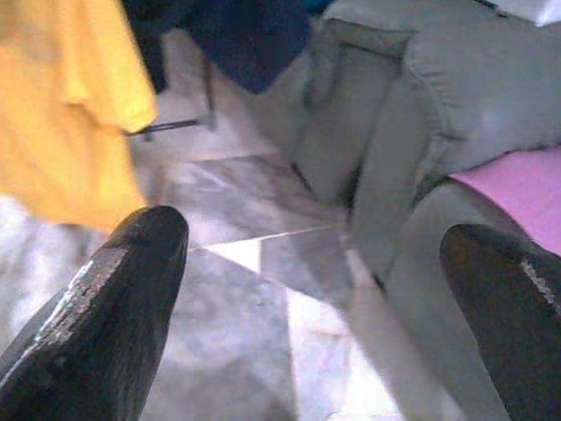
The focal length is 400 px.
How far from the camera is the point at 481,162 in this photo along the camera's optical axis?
640 mm

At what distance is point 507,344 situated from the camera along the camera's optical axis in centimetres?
7.2

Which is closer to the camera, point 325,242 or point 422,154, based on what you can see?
point 422,154

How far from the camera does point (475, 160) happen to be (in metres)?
0.63

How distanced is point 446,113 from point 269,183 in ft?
1.94

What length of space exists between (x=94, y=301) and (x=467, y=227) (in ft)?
0.27

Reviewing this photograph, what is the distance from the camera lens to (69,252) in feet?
2.91

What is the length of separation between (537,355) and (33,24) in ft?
1.95

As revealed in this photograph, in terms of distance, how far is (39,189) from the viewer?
0.75 metres

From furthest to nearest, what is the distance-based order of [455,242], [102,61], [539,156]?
[539,156] → [102,61] → [455,242]

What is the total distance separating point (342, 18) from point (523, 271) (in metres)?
0.81

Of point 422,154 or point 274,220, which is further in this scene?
point 274,220

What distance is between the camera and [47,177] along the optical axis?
681mm

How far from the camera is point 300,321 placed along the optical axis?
86.3 cm

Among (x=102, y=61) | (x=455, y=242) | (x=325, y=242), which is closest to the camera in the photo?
(x=455, y=242)

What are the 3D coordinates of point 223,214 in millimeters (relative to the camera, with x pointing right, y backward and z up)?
(-143, -1015, -11)

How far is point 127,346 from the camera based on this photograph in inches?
2.63

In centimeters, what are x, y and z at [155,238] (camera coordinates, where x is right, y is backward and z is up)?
(-2.5, -8.0, -0.6)

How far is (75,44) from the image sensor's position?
1.589 ft

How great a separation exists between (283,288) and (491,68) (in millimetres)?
594

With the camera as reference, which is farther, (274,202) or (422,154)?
(274,202)

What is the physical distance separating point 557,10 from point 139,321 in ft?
2.92

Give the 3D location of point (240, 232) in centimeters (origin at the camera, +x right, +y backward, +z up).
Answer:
(-9.8, -98.6, -5.4)
